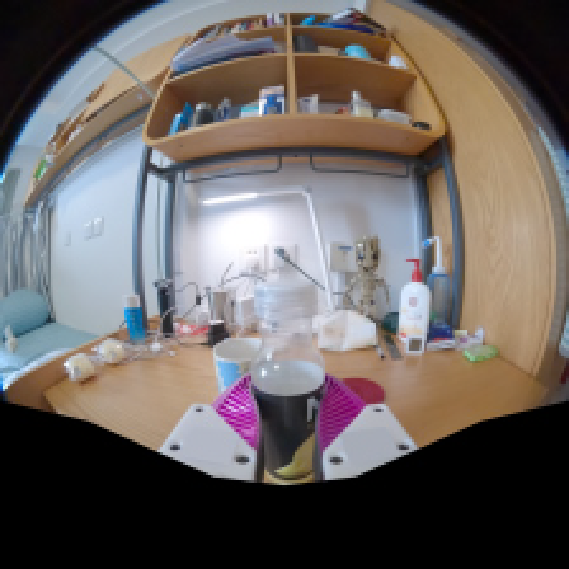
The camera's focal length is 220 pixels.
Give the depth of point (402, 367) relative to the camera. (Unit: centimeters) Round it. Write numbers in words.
thirty-five centimetres

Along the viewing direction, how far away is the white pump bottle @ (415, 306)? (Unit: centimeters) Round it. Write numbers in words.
forty-four centimetres

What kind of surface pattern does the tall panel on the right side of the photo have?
It has a light brown wood grain pattern.

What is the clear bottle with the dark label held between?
It is between the two magenta, ribbed fingers of the gripper.

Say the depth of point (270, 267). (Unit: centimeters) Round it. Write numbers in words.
sixty-nine centimetres

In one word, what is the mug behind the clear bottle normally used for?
Drinking

